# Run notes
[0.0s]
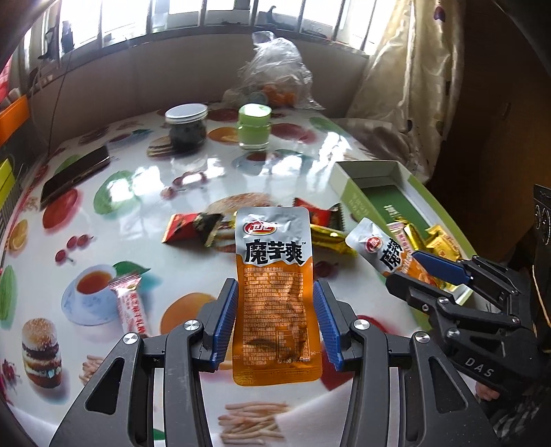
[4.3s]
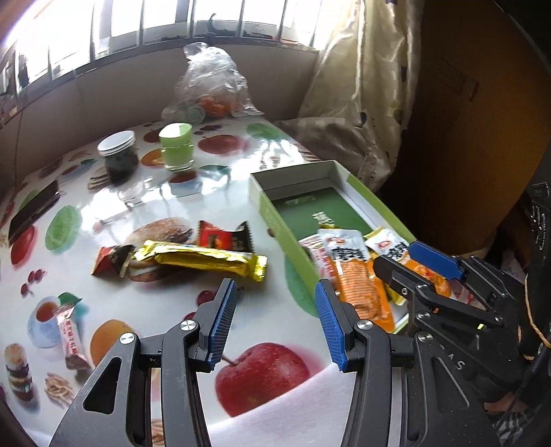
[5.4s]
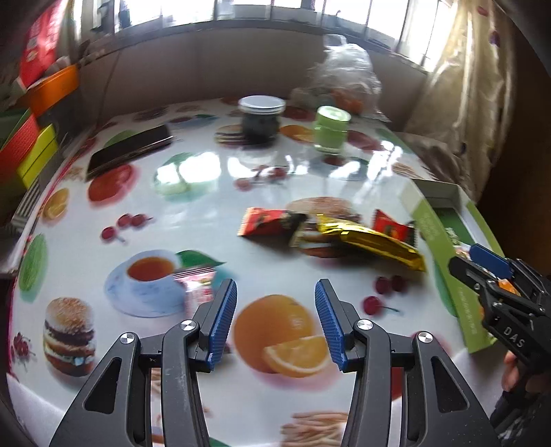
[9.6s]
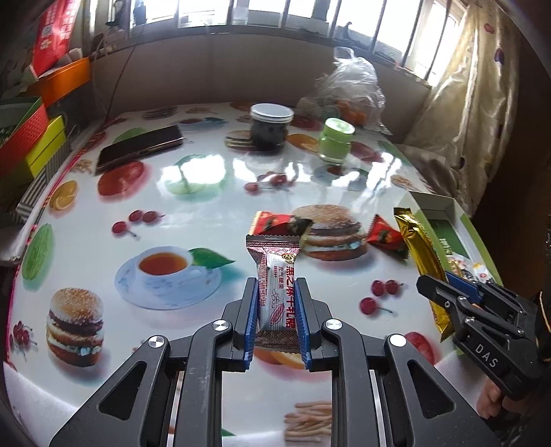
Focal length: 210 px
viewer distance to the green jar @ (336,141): 303 millimeters
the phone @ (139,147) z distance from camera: 281 millimeters
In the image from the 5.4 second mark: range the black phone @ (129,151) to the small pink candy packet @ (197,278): 262 millimeters
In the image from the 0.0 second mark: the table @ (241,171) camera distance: 284 millimeters
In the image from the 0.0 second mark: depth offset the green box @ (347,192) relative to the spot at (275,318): 141 millimeters
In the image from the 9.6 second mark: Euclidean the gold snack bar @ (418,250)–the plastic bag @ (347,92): 414 millimeters
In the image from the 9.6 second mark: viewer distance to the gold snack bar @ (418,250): 153 millimeters
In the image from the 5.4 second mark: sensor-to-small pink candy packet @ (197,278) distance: 154 millimeters
